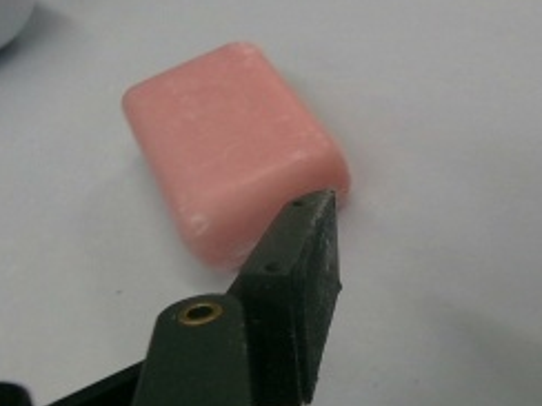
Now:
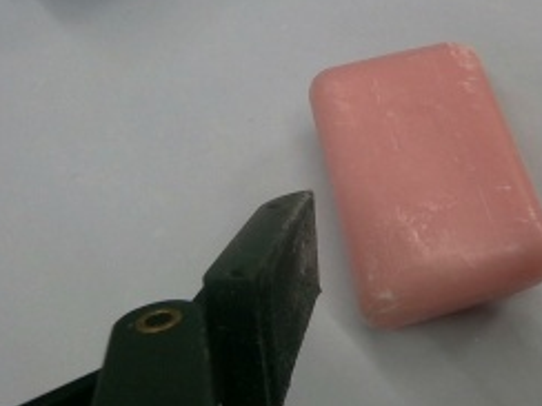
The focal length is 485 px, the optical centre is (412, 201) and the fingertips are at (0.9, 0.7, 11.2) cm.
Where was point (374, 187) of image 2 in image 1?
[177, 149]
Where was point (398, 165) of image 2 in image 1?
[195, 129]
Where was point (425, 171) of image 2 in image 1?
[218, 127]
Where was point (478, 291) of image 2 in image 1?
[279, 198]
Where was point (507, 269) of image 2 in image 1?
[298, 173]
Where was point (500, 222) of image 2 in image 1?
[283, 141]
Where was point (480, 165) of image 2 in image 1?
[262, 110]
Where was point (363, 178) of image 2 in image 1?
[168, 146]
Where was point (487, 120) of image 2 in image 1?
[264, 80]
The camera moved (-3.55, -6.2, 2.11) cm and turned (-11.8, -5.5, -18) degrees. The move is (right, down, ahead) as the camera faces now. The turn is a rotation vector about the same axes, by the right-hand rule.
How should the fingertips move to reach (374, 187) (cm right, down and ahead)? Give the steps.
Match in image 1: (177, 149)
Lens distortion: small
Corrected for the turn = (177, 149) rotated by (11.8, 5.5, 18) degrees = (263, -16)
Parallax in y = -16 - 187 = -203 px
Pixels from centre = -16 - 201 = -217 px
Depth = (focal length * move down - pixels from centre * move ahead) / parallax = (485 * (-6.2) - (-217) * 2.11) / (-203) = (-3007 - (-457.87)) / (-203) = -2549.13 / (-203) = 12.6 cm
Right of the camera = (x - centre x) * depth / focal length = (374 - 412) * 12.6 / 485 = -1.0 cm
Down from the camera = (y - centre y) * depth / focal length = (187 - 201) * 12.6 / 485 = -0.4 cm
Offset = (right, down, depth) - fingertips = (-1.0, -0.4, 12.6) - (0.9, 0.7, 11.2) = (-1.9, -1.1, 1.4) cm
Between the fingers? no
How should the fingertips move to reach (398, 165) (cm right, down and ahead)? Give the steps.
Match in image 1: (195, 129)
Lens distortion: small
Corrected for the turn = (195, 129) rotated by (11.8, 5.5, 18) degrees = (285, -32)
Parallax in y = -32 - 165 = -197 px
Pixels from centre = -32 - 201 = -233 px
Depth = (focal length * move down - pixels from centre * move ahead) / parallax = (485 * (-6.2) - (-233) * 2.11) / (-197) = (-3007 - (-491.63)) / (-197) = -2515.37 / (-197) = 12.8 cm
Right of the camera = (x - centre x) * depth / focal length = (398 - 412) * 12.8 / 485 = -0.4 cm
Down from the camera = (y - centre y) * depth / focal length = (165 - 201) * 12.8 / 485 = -1.0 cm
Offset = (right, down, depth) - fingertips = (-0.4, -1.0, 12.8) - (0.9, 0.7, 11.2) = (-1.3, -1.7, 1.6) cm
Between the fingers? no
